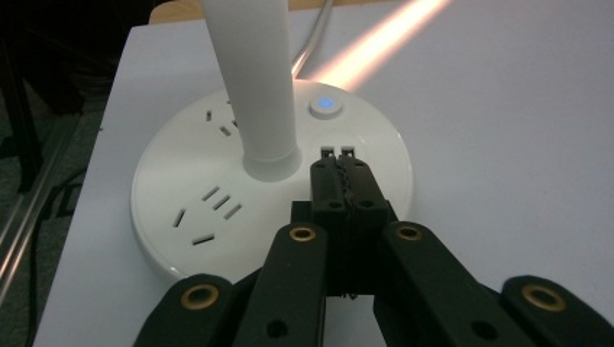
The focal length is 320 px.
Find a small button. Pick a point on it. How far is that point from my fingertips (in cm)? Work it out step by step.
Where the fingertips would meet: at (333, 194), depth ≈ 11.4 cm
Small button: at (325, 104), depth ≈ 15.1 cm
Ahead = object depth - fingertip depth = 15.1 - 11.4 = 3.7 cm
Right of the fingertips ≈ -0.1 cm
Down from the fingertips ≈ -4.1 cm
Distance = √(ahead² + right² + down²) = √(3.7² + (-0.1)² + (-4.1)²) = 5.5 cm
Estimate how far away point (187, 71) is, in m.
0.227
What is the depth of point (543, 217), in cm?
14.7
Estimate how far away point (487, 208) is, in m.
0.151
